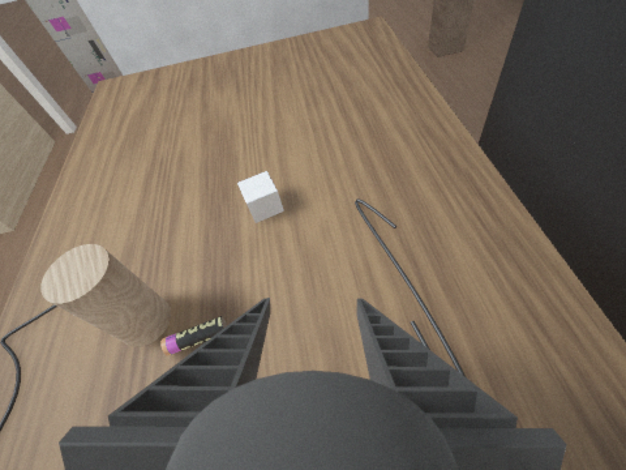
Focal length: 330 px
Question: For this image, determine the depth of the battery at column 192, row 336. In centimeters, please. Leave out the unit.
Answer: 26.6

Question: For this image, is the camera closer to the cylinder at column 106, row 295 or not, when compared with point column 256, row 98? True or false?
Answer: True.

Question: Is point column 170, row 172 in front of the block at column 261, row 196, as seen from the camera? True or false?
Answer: False.

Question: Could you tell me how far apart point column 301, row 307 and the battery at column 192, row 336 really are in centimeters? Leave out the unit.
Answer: 9.0

